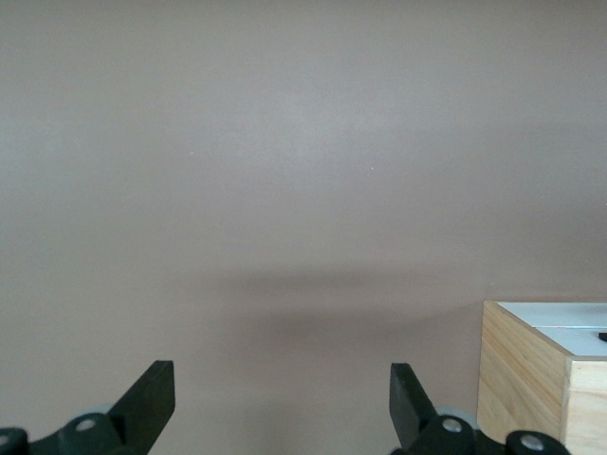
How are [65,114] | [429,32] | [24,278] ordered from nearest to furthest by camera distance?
[429,32], [65,114], [24,278]

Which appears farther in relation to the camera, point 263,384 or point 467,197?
point 263,384

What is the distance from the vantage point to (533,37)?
516 mm

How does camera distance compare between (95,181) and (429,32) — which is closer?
(429,32)

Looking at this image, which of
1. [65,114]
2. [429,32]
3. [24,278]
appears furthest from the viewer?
[24,278]

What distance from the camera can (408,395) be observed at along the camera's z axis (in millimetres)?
121

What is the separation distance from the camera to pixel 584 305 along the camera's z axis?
1.756 ft

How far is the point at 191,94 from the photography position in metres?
0.543

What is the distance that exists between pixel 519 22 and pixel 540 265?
35.5 cm

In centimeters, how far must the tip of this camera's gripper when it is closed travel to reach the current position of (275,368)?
46.0

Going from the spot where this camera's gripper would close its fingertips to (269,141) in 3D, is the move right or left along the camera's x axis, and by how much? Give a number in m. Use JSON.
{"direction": "left", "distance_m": 0.044}

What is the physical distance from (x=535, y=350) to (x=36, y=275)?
72.6 cm

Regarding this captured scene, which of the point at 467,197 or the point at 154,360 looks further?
the point at 154,360

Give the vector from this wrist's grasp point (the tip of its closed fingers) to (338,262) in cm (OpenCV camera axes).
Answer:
(5.9, -1.5, 40.3)

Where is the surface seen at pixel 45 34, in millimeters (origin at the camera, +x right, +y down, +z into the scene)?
(-385, -291, 540)

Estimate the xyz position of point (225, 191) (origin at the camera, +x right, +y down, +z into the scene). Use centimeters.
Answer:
(-12.4, -6.2, 56.0)

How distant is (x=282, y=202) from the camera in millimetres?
559

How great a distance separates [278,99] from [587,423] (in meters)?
0.535

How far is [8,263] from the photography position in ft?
1.927

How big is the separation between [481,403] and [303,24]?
629mm

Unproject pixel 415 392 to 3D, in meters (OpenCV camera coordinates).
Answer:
(0.036, 0.054, 0.122)

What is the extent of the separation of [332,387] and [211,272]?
26.8 centimetres

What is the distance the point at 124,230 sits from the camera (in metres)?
0.574

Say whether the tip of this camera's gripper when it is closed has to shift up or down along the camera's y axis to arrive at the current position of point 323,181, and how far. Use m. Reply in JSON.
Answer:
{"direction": "up", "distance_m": 0.137}

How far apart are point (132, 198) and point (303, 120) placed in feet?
0.946

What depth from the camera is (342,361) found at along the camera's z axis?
58.7cm

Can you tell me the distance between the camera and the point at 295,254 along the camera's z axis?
56.8 centimetres
